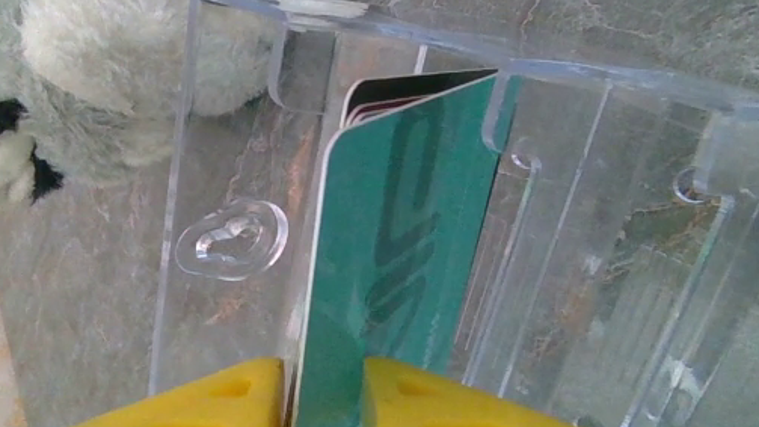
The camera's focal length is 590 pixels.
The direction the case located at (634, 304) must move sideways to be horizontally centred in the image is left.
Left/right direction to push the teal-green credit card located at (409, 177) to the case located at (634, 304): right.
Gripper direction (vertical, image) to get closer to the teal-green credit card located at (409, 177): up.
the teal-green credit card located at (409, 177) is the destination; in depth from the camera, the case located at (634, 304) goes closer
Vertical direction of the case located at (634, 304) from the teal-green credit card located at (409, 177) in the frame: down
